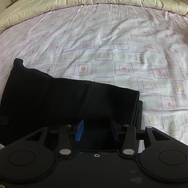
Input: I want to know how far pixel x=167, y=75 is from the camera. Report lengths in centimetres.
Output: approximately 21.6 cm
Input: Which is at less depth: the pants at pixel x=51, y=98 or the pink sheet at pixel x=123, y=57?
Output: the pants
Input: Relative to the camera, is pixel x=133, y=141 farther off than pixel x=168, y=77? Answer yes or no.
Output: no
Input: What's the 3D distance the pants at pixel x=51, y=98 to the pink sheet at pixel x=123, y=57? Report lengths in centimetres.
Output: approximately 18.8 cm
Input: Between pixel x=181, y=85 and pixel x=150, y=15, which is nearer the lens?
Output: pixel x=181, y=85
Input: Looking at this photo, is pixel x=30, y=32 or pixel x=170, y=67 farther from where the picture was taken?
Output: pixel x=30, y=32
